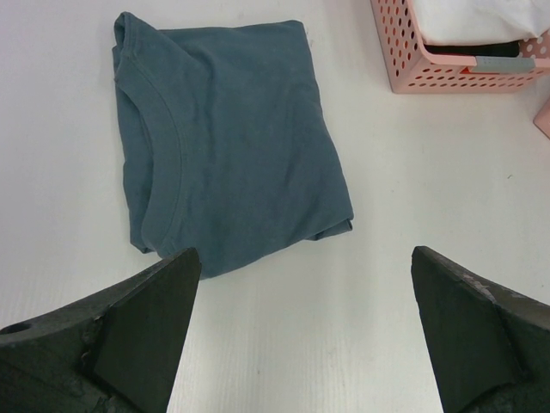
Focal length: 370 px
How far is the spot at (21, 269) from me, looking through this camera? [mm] 334 millimeters
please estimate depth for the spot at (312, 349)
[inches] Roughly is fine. 14 inches
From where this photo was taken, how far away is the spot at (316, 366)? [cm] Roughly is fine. 35 centimeters
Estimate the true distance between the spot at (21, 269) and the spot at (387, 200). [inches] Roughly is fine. 14 inches
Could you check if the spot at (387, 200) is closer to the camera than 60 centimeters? Yes
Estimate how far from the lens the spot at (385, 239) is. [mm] 393 millimeters
